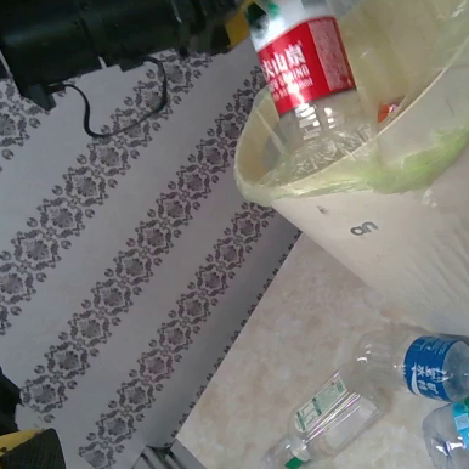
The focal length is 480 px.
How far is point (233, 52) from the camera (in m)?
0.85
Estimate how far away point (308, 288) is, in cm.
78.8
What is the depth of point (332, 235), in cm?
39.5
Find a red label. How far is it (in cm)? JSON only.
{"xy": [306, 67], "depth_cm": 33.3}
